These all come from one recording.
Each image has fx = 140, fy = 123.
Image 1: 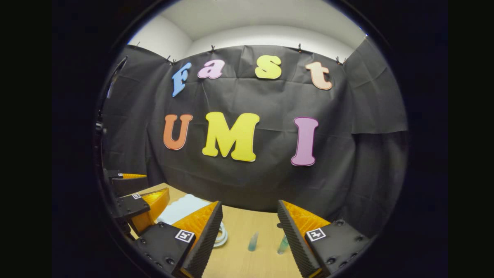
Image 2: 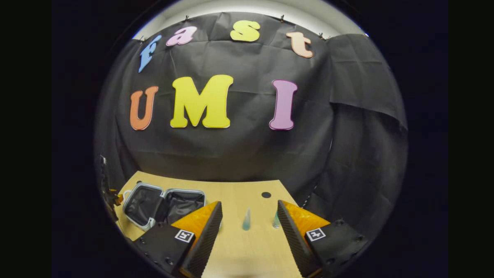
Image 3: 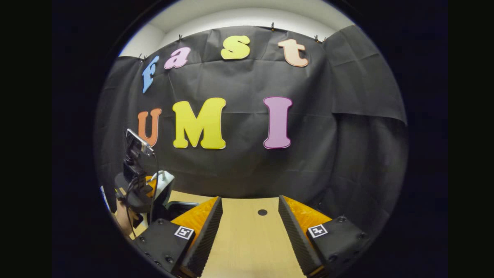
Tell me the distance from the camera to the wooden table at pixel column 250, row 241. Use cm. Approximately 43.1 centimetres.
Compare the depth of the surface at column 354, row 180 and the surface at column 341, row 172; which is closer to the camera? The surface at column 354, row 180 sits closer.
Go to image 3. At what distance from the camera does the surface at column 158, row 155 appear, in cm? Looks like 75.5 centimetres.
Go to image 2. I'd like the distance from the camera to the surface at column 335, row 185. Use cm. It's roughly 79.0 centimetres from the lens.
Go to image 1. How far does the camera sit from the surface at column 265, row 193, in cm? I'd estimate 76.0 centimetres.
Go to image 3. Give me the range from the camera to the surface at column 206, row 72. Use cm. It's 70.8 centimetres away.
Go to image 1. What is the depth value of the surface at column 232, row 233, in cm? Looks like 52.0 centimetres.
